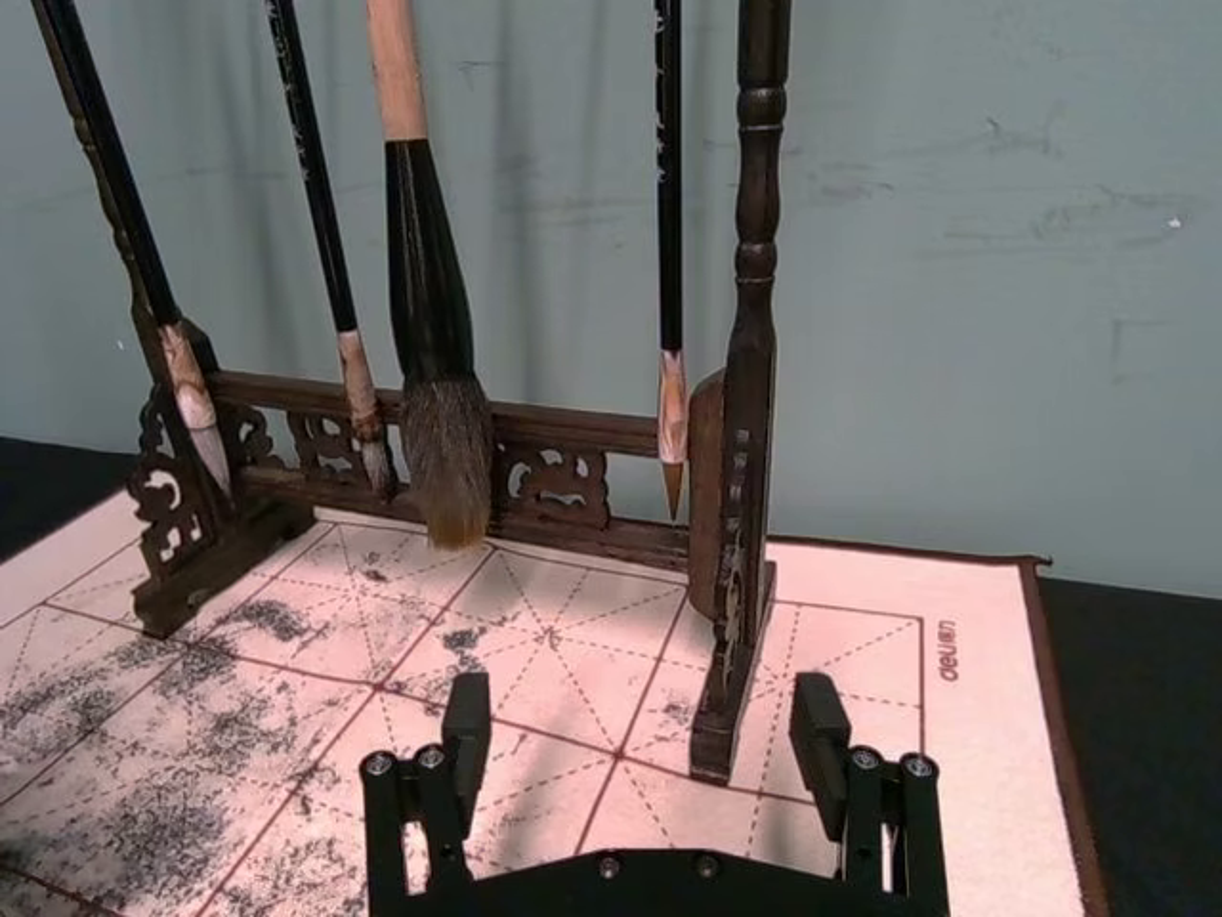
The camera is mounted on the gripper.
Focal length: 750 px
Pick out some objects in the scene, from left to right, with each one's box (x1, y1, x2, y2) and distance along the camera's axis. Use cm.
white calligraphy practice mat: [0, 497, 1096, 917]; 26.6 cm
large calligraphy brush: [32, 0, 231, 497]; 25.1 cm
dark wooden brush rack: [48, 0, 790, 783]; 25.8 cm
large calligraphy brush: [267, 0, 395, 497]; 28.1 cm
large calligraphy brush: [367, 0, 493, 548]; 24.7 cm
large calligraphy brush: [655, 0, 687, 520]; 23.0 cm

